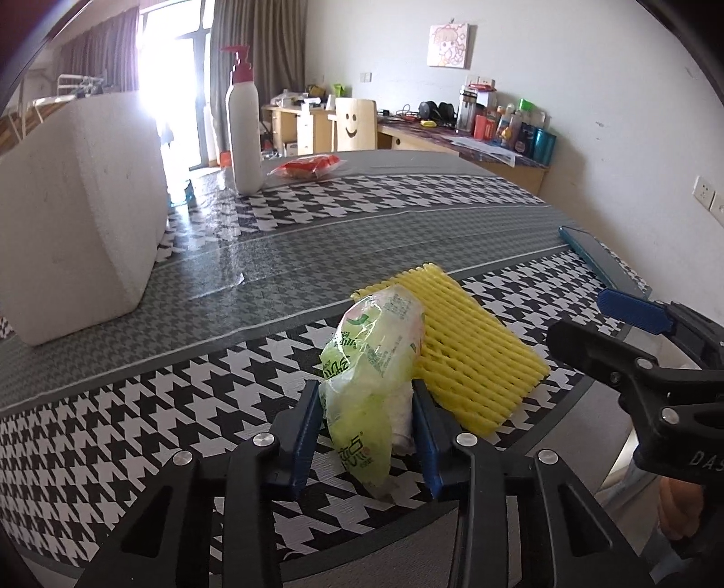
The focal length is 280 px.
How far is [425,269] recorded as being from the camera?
0.190 meters

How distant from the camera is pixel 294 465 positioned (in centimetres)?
7.0

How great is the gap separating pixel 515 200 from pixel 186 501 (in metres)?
0.491

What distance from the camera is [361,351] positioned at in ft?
0.341

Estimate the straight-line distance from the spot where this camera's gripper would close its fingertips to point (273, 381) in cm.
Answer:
4.6

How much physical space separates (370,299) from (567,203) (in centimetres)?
116.7

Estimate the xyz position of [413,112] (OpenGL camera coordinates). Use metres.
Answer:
(0.272, 1.113, -1.224)

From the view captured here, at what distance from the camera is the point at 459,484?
0.065 meters

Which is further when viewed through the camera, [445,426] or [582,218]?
[582,218]

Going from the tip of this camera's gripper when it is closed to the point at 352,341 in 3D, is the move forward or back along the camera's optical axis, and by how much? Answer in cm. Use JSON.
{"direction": "back", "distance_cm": 1.8}

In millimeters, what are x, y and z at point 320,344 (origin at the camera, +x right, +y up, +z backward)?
(-24, -16, -153)

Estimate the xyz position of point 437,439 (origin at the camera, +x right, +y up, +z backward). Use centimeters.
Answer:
(2.3, -3.9, -8.0)

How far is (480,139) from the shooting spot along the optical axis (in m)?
0.925

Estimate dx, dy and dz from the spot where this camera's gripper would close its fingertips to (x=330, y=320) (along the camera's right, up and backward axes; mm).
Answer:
(-20, 32, -35)

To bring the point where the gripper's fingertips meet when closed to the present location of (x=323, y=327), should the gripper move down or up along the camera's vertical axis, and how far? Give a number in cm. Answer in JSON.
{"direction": "up", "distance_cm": 2.8}

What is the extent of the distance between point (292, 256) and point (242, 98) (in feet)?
0.697

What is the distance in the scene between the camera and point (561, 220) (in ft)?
1.142

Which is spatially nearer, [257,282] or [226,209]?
[257,282]

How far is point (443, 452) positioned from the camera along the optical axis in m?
0.075

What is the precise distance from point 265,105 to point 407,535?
3.728 metres

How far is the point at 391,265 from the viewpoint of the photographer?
0.210 meters

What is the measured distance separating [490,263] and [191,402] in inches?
9.61

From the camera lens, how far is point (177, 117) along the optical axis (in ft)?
7.138

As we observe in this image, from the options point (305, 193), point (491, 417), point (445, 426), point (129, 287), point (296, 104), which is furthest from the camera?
point (296, 104)

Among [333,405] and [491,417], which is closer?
[333,405]

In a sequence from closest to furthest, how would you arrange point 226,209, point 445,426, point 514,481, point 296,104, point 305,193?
point 514,481 < point 445,426 < point 226,209 < point 305,193 < point 296,104

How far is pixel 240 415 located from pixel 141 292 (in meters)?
0.137
